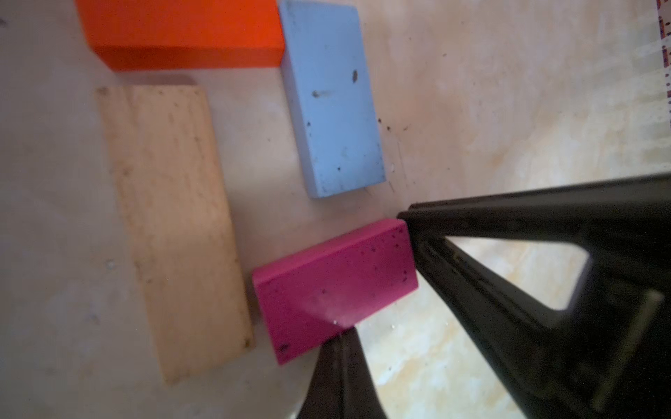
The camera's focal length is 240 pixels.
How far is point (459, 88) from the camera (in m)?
0.125
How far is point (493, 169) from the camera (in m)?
0.138
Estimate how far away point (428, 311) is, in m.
0.120
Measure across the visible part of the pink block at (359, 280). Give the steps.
Real size: about 5.9 cm
Endpoints: (264, 318), (413, 260)
Size in pixels = sqrt((413 - 264)^2 + (318 - 260)^2) = 160 px
